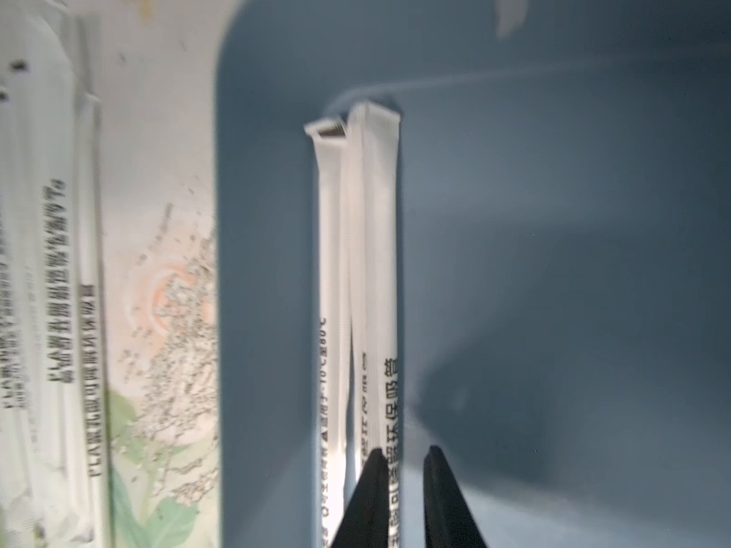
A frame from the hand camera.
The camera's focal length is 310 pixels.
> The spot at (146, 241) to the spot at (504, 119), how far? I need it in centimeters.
approx 16.5 cm
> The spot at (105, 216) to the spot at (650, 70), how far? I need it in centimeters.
approx 23.0 cm
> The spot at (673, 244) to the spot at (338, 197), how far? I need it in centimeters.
approx 11.2 cm
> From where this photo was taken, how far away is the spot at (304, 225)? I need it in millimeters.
I'd estimate 118 mm.
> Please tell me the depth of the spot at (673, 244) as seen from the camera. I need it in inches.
Looks like 3.3 in.
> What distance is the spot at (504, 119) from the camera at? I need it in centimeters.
9.9 cm or so.
